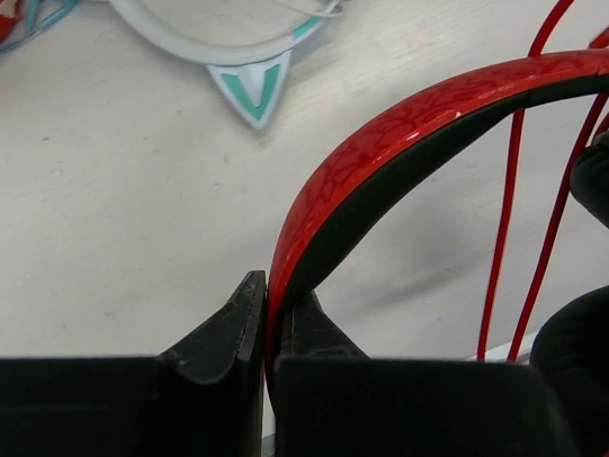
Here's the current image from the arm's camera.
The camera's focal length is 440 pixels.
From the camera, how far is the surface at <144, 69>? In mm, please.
299 mm from the camera.
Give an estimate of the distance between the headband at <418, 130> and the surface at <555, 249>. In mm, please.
The distance is about 275 mm.
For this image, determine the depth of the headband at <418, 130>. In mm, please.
It's about 100 mm away.
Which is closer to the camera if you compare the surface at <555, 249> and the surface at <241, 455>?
The surface at <241, 455> is in front.
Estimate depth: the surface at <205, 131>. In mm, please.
305 mm, roughly.
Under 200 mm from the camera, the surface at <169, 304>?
nope
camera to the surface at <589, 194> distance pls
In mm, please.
Its depth is about 130 mm.
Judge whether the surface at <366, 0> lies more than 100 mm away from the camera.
yep
